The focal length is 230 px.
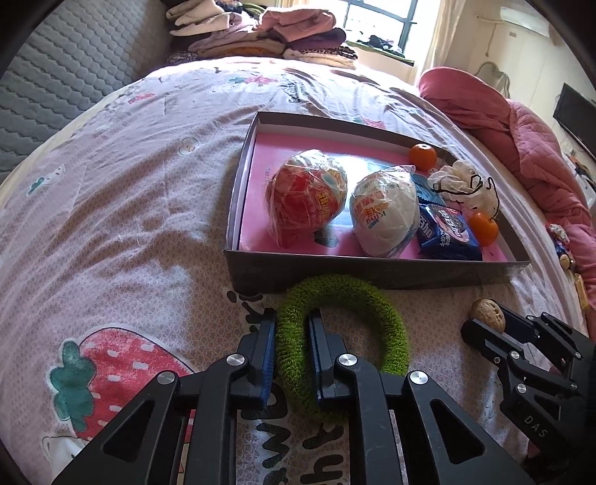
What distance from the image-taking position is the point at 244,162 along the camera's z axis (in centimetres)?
17.9

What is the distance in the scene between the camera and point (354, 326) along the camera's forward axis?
0.12 metres

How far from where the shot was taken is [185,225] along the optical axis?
6.18 inches

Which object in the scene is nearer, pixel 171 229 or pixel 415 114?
pixel 171 229

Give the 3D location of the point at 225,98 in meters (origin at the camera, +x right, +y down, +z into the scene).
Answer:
(-0.124, -0.283, 0.330)

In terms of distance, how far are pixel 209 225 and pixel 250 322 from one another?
0.08 meters

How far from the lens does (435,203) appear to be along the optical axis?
0.21m

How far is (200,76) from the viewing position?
42.8 cm

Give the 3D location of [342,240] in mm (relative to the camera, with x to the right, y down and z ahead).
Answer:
(35, -11, 165)

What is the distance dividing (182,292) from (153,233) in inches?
2.29

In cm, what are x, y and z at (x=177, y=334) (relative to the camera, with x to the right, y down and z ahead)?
(-6.5, 4.4, 11.2)

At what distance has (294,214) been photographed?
0.431ft

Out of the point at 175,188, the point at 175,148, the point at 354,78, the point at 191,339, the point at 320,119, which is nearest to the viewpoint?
the point at 191,339

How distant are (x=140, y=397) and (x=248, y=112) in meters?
0.36

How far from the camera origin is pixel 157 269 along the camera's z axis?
0.14 m

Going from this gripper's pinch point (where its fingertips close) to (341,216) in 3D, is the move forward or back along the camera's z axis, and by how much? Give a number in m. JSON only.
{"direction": "forward", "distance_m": 0.050}

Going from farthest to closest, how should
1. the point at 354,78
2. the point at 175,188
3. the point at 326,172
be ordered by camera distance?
1. the point at 354,78
2. the point at 175,188
3. the point at 326,172

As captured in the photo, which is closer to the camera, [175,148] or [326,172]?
[326,172]

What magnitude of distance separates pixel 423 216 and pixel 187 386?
0.19 meters

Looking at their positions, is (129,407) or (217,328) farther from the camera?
(217,328)

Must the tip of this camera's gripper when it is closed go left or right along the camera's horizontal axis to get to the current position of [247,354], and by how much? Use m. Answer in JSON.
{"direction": "left", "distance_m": 0.019}

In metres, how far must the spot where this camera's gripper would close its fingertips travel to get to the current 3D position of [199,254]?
0.07

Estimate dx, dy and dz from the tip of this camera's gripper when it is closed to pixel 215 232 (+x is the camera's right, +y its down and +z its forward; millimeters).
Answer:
(-56, -51, 27)

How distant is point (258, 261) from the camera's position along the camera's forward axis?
114 mm

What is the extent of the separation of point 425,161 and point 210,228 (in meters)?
0.28

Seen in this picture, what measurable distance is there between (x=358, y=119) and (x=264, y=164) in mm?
255

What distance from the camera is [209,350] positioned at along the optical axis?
4.30 inches
